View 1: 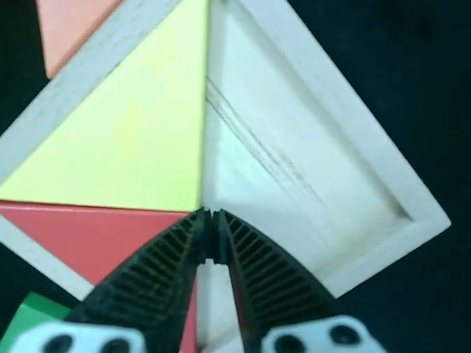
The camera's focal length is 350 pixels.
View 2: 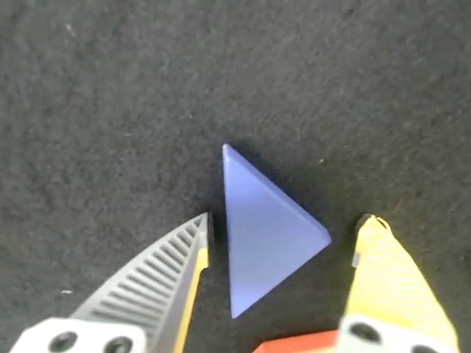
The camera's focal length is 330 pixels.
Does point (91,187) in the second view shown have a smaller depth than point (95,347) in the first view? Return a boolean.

False

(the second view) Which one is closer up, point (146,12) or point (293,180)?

Point (146,12)

